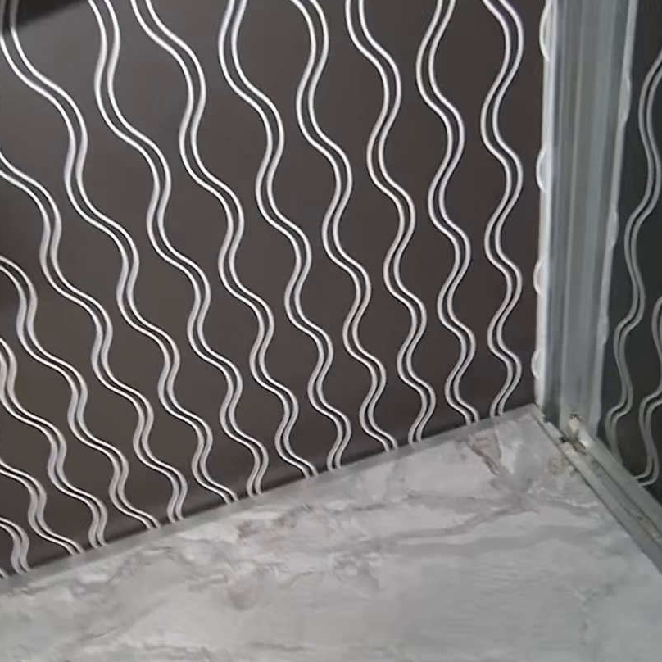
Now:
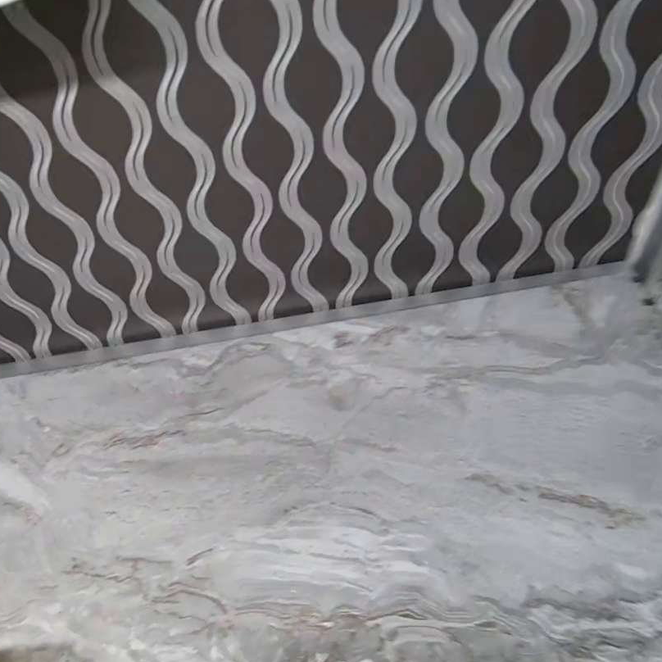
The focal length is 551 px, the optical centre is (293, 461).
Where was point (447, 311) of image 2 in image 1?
[354, 482]
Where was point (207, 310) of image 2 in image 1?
[113, 520]
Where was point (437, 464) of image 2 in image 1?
[349, 659]
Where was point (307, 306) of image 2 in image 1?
[218, 499]
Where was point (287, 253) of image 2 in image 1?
[182, 451]
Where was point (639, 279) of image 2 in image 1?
[550, 419]
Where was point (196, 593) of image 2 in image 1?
out of view
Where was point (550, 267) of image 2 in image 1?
[460, 421]
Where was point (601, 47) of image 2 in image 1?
[434, 220]
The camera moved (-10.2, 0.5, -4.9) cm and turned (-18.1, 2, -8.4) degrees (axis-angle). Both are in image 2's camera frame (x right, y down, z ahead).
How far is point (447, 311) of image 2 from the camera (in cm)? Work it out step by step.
Same point in image 1: (354, 482)
Lens distortion: small, but non-square pixels can throw off triangulation
Depth ≈ 52.3 cm
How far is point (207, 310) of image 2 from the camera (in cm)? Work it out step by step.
Same point in image 1: (113, 520)
Lens distortion: small, but non-square pixels can throw off triangulation
Depth ≈ 56.9 cm
